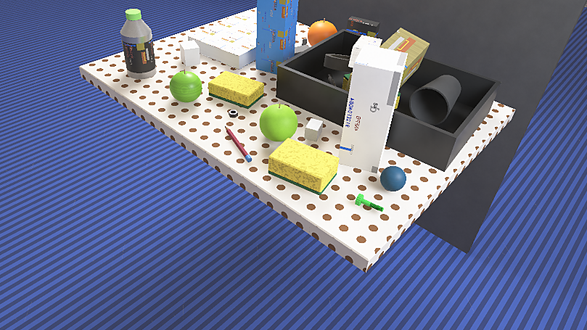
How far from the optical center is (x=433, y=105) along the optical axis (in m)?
0.971

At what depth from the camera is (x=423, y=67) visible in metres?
1.020

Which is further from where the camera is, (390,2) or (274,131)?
(390,2)

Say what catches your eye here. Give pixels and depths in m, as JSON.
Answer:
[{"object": "bottle", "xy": [138, 46], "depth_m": 0.953}, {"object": "box", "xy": [370, 106], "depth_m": 0.731}, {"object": "book", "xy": [230, 40], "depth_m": 1.100}, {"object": "ball", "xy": [392, 178], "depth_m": 0.744}]

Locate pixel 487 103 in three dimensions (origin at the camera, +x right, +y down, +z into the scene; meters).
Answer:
(0.380, -0.121, 0.904)

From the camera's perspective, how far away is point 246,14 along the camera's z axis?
1233mm

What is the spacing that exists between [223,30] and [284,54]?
217 millimetres

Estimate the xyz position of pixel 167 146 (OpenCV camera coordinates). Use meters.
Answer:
(-0.511, -0.077, 1.862)

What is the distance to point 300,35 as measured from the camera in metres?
1.236

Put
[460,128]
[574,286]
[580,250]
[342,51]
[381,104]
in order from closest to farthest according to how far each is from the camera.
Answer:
[381,104] → [460,128] → [342,51] → [574,286] → [580,250]

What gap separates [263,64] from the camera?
1.056 meters

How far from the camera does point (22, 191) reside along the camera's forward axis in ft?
5.262

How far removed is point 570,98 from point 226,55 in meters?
2.095

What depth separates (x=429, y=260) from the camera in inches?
58.96

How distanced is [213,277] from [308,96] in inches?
28.22

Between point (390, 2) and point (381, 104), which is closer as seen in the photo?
point (381, 104)

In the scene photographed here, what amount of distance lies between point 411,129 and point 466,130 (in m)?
0.104

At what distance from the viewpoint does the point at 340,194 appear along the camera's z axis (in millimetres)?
757
